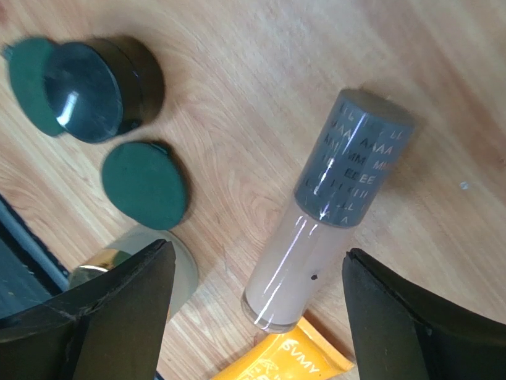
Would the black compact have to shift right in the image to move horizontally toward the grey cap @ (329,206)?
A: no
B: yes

B

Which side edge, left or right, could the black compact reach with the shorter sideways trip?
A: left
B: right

A

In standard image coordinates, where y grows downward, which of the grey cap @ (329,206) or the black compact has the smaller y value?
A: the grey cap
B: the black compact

B

